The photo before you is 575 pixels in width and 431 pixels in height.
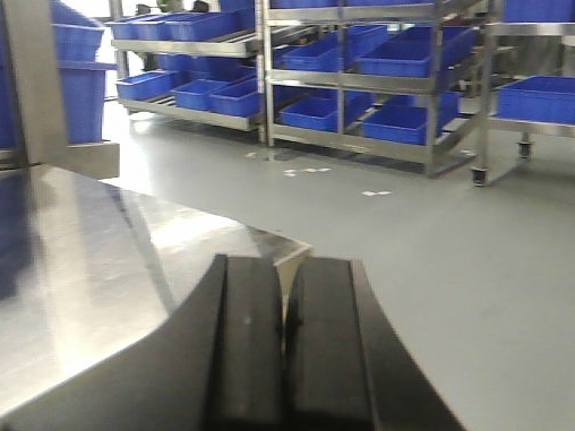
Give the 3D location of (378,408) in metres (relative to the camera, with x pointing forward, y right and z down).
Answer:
(0.078, 0.012, 0.026)

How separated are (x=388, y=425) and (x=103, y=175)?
77.9 centimetres

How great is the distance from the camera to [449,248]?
223.7 centimetres

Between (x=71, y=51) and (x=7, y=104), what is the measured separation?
120 mm

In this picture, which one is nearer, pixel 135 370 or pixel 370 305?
pixel 135 370

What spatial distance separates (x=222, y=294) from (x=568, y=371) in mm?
1690

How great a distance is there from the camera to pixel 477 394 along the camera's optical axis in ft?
4.894

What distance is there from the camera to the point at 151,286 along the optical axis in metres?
0.460

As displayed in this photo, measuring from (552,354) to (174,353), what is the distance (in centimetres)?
175.5

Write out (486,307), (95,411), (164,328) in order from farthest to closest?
(486,307), (164,328), (95,411)

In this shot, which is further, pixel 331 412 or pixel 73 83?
pixel 73 83

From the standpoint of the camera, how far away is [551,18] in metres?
2.499

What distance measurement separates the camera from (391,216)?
2531 millimetres

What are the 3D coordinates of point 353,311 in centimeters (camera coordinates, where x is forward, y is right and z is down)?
(10.0, 1.2, 1.7)

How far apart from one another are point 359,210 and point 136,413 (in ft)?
8.458

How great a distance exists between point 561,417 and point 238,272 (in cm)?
153.7

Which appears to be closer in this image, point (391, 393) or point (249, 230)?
point (391, 393)

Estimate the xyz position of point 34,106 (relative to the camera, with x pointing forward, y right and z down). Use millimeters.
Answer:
(733, -336, -145)

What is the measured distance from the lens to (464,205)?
262.4cm

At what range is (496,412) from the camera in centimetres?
143.6

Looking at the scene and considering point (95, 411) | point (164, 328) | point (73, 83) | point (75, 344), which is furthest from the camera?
point (73, 83)

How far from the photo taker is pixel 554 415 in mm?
1424

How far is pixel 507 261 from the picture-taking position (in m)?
2.123
